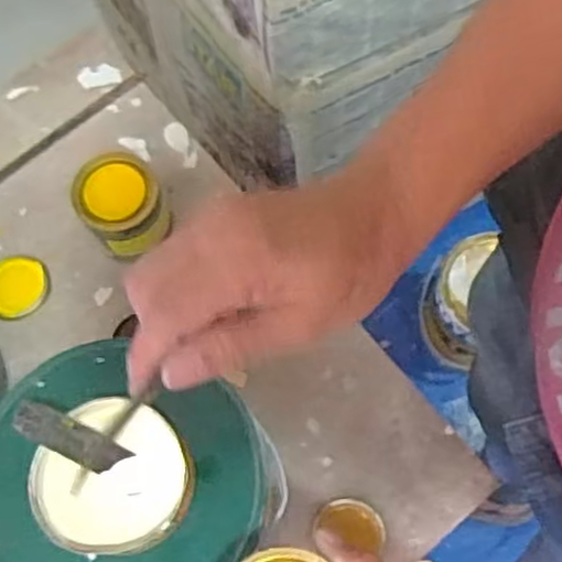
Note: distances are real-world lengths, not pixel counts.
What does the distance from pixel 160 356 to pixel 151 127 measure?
471mm

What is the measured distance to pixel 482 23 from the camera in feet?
1.10

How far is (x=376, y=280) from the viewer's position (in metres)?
0.36

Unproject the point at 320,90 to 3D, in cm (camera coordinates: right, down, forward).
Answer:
(4.2, -20.1, 83.3)

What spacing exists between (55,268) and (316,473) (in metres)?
0.30

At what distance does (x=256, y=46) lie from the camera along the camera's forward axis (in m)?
0.77

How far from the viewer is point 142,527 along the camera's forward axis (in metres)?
0.43

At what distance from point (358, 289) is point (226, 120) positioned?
2.195ft

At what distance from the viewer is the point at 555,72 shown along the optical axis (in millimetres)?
343

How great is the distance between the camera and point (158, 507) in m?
0.43

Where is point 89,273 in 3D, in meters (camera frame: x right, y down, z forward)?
(-0.176, -0.006, 0.721)

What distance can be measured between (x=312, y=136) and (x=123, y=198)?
0.32 meters

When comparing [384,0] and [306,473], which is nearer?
[306,473]

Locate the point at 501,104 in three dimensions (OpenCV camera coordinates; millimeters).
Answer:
(98, -78, 347)

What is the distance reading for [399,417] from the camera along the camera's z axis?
2.186 feet

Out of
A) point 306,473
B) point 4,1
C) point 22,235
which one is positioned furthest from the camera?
point 4,1

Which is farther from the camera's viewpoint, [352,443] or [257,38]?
[257,38]

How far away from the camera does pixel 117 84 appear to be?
0.78 m

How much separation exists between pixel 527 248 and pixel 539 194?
0.04m

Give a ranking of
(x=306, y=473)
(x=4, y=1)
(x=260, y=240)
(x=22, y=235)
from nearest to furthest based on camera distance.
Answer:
(x=260, y=240)
(x=306, y=473)
(x=22, y=235)
(x=4, y=1)

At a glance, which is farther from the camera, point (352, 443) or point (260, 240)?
point (352, 443)

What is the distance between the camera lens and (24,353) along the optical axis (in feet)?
2.28

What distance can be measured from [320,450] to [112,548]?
10.68 inches
